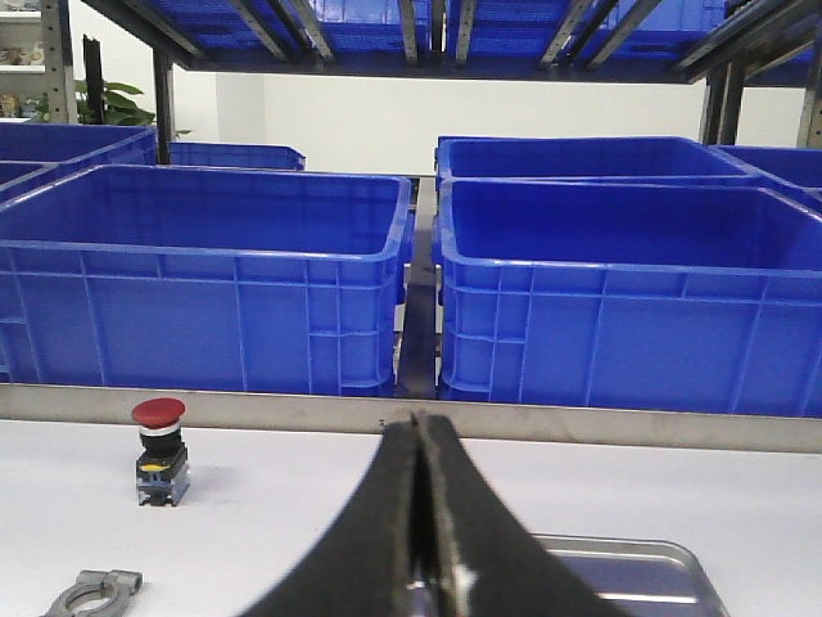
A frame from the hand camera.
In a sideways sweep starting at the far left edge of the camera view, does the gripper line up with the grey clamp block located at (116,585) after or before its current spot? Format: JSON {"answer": "before"}
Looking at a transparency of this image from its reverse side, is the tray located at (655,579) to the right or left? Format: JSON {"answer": "left"}
